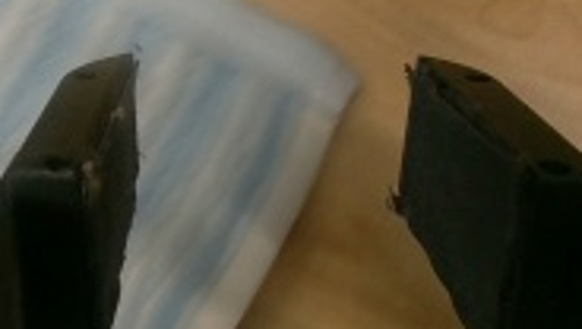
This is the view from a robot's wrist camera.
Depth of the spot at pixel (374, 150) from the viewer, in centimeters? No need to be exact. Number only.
15
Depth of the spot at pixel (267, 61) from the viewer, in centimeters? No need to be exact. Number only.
15
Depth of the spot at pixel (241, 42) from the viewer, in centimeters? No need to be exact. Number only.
15
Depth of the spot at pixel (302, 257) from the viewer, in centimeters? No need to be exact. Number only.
14
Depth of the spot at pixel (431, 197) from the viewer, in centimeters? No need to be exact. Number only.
10
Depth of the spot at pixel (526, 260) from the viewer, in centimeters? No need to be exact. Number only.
8
